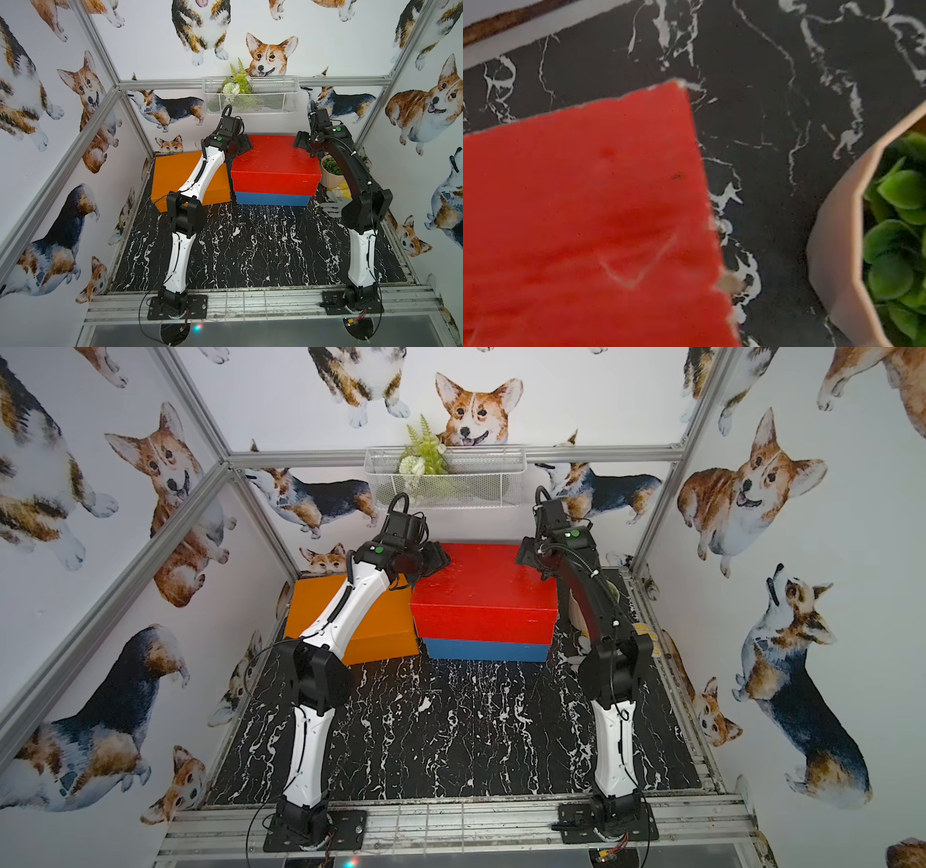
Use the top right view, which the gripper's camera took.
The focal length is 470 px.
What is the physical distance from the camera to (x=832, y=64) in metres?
0.362

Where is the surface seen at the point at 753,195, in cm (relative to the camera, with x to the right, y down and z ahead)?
(3.5, 1.4, 34.2)

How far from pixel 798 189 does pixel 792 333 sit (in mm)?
85

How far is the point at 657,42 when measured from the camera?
358mm

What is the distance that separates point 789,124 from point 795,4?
0.267ft

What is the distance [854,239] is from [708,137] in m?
0.144

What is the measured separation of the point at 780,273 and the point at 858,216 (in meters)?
0.119

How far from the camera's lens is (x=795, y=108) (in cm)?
35.5

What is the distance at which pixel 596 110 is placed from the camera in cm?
8.8

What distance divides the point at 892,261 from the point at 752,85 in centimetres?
14.9

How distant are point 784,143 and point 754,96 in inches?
1.42

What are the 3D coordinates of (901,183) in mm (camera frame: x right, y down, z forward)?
(83, 5, 245)

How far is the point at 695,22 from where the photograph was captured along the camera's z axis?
0.362 metres

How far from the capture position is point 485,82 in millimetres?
344

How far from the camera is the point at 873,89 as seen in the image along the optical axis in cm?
36.0

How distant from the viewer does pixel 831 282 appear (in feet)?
0.869

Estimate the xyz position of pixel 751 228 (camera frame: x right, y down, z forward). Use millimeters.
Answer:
(33, 34, 338)

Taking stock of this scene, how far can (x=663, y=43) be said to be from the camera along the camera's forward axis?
35.8 cm
